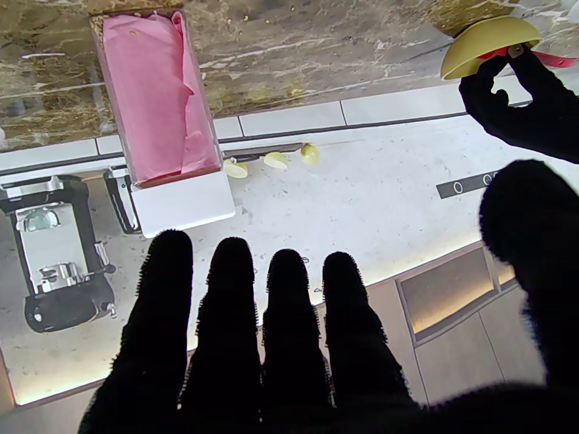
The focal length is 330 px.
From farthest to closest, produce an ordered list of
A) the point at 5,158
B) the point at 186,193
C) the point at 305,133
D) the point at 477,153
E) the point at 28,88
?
the point at 477,153 > the point at 305,133 > the point at 5,158 > the point at 28,88 > the point at 186,193

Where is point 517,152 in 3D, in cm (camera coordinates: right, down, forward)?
(61.2, -17.2, 85.9)

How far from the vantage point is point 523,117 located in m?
0.353

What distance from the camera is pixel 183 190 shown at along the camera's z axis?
0.208 metres

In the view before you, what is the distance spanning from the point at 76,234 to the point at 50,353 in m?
0.179

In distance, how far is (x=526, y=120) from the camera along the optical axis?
35.0 cm

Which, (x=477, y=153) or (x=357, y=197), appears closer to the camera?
(x=357, y=197)

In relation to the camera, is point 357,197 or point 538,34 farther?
point 357,197

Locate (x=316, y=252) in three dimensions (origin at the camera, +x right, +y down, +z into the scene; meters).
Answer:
(0.052, 0.069, 0.637)

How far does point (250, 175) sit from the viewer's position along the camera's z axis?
0.619 m

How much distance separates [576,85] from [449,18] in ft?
2.584

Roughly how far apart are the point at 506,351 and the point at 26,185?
1011 millimetres

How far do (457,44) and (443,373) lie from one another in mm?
641

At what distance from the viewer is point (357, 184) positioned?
0.693 meters

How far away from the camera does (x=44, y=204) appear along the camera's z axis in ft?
1.671

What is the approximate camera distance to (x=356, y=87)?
1.617 feet

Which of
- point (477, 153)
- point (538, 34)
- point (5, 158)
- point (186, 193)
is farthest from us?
point (477, 153)

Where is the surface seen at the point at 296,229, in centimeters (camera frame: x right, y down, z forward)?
(1.4, 2.5, 63.2)

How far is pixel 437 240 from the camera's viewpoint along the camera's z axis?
740 millimetres

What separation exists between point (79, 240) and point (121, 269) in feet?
0.247

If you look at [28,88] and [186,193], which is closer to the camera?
[186,193]

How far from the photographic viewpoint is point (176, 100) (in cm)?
20.8

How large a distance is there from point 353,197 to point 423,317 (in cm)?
29.8
